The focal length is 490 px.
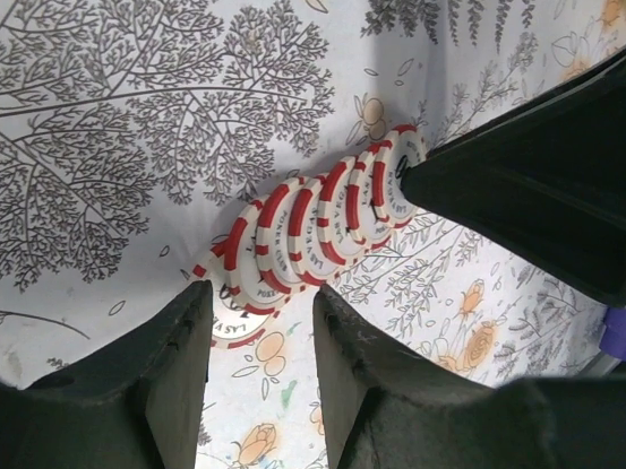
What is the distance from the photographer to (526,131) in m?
0.152

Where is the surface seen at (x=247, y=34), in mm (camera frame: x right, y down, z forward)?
(-19, -58, 139)

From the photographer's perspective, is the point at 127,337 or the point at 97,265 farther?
the point at 97,265

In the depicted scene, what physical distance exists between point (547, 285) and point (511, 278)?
2.00 inches

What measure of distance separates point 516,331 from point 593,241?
0.182 m

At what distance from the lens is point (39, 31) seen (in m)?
0.105

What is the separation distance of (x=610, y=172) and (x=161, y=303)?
0.136m

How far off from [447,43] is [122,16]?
0.427 feet

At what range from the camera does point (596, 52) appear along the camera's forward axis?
27.7 centimetres

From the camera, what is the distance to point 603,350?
1.367ft

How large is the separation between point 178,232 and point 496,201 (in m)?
0.104

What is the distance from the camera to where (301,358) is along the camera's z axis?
19.6 cm

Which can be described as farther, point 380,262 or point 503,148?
point 380,262

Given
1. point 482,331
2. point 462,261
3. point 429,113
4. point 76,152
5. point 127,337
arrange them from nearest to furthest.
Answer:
point 127,337
point 76,152
point 429,113
point 462,261
point 482,331

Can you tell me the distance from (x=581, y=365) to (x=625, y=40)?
25.5 centimetres

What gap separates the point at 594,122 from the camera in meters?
0.141

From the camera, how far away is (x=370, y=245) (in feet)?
0.612

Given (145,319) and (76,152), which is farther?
(145,319)

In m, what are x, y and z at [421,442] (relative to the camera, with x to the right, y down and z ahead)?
(0.011, 0.021, 0.051)

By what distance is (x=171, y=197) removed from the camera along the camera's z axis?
5.45 inches

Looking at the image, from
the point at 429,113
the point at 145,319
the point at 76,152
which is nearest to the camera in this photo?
the point at 76,152

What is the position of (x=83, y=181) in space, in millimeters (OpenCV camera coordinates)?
(-60, -14, 121)

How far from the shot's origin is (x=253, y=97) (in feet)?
0.480
